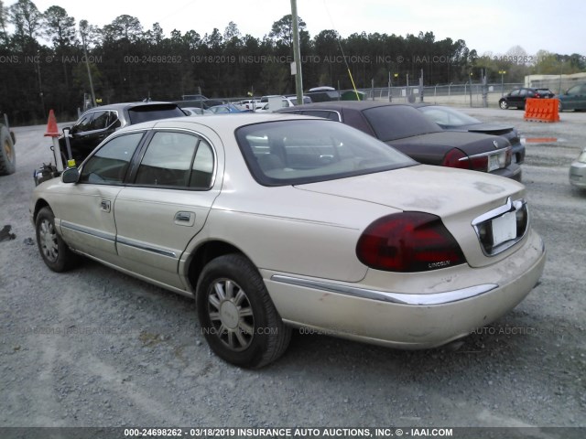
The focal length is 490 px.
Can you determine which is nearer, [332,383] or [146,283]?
[332,383]

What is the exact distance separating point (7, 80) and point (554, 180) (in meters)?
76.0

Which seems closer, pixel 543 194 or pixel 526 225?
pixel 526 225

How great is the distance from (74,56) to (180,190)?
285ft

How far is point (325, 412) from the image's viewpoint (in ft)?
8.25

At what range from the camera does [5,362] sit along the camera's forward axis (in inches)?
126

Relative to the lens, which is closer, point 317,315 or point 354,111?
point 317,315

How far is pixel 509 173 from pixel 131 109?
724 cm

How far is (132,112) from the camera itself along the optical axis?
31.9 feet

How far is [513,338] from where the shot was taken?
3.11 metres

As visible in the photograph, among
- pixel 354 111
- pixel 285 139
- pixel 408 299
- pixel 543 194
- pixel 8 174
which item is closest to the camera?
pixel 408 299

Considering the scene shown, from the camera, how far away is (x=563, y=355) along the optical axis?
2.89m

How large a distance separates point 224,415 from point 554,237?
419 cm

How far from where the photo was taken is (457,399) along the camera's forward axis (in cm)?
255

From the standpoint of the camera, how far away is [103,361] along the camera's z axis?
3.14 m

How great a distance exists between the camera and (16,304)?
4133mm

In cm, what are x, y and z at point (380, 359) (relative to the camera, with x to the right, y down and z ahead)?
(53, 86, 297)

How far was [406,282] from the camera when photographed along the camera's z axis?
2275mm

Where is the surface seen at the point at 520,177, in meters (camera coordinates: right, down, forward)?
(2.89, -0.53, 6.18)

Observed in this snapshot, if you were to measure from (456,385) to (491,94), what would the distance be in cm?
4329

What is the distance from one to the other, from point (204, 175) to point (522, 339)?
229 cm

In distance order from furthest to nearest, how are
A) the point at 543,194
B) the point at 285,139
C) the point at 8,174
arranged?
1. the point at 8,174
2. the point at 543,194
3. the point at 285,139

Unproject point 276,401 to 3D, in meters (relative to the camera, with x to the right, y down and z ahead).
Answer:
(-0.09, 0.99, 2.63)
